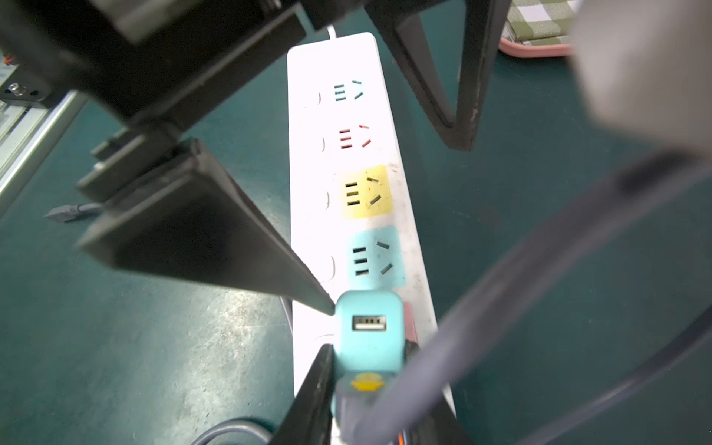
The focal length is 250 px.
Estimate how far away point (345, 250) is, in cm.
14.7
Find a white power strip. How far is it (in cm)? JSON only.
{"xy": [354, 234], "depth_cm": 15.1}
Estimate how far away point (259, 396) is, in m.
0.152
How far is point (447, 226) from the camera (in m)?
0.181
